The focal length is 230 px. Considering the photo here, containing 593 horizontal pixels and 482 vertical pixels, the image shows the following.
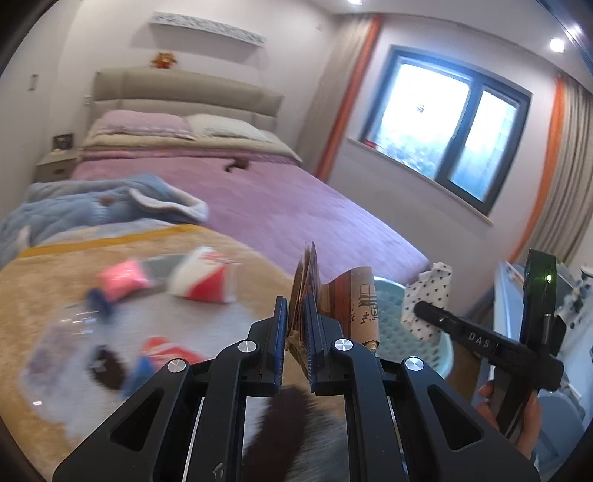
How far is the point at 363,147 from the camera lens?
2.052 m

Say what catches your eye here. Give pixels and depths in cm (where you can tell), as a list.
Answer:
- red-and-white paper cup [204, 277]: 23.9 cm
- blue garment [96, 208]
- purple bed [296, 199]: 119.8 cm
- pink packet [123, 278]: 20.3 cm
- heart wrapper [426, 300]: 21.3 cm
- tan blanket [44, 297]

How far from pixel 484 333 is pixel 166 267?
345mm

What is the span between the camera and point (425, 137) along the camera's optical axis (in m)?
1.677

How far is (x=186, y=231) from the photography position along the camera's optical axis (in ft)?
1.108

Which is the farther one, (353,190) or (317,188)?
(353,190)

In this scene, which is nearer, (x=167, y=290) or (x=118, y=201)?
(x=167, y=290)

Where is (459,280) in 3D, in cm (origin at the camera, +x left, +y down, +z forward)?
(-132.6, 28.0, 152.2)

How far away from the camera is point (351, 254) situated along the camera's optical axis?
890 millimetres

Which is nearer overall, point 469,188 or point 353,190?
point 469,188

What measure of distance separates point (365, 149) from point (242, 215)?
5.577 feet

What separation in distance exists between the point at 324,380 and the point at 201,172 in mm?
1249

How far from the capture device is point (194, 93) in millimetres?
1480

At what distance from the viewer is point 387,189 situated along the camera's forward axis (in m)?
1.942

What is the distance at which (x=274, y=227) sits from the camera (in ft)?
2.830

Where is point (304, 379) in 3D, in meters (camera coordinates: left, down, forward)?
(-0.008, 0.144, 0.217)

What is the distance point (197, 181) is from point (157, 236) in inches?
31.52

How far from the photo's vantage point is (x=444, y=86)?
4.565ft
